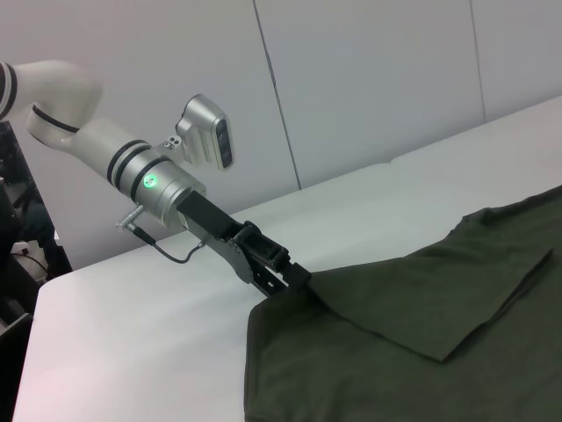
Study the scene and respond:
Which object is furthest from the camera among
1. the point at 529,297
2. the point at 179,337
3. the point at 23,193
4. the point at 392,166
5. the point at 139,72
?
the point at 23,193

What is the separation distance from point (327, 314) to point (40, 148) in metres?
0.52

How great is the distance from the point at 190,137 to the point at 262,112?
33.4cm

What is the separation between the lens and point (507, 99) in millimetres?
1025

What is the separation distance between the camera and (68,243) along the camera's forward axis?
839 millimetres

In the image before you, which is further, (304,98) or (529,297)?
(304,98)

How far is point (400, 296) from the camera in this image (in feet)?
1.63

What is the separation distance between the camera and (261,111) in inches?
34.12

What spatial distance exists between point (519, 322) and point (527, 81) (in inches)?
29.43

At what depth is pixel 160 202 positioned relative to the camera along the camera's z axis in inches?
19.64

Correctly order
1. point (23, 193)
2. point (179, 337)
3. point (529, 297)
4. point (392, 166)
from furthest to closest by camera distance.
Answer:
1. point (23, 193)
2. point (392, 166)
3. point (179, 337)
4. point (529, 297)

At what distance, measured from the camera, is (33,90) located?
0.47 metres

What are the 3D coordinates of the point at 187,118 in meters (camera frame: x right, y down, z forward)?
(-0.101, -0.096, 0.544)

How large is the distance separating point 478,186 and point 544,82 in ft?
1.49

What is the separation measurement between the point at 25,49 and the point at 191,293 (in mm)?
409

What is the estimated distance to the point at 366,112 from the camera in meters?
0.93

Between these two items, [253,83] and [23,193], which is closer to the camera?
[253,83]

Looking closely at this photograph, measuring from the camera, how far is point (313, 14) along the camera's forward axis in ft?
2.78

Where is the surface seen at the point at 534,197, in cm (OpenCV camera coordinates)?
(29.0, -1.8, 62.7)

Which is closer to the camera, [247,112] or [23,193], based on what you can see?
[247,112]

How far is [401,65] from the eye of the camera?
92.7cm

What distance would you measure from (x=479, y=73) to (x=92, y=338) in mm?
797

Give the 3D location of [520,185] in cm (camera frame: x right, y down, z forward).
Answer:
(30.1, -3.5, 69.0)
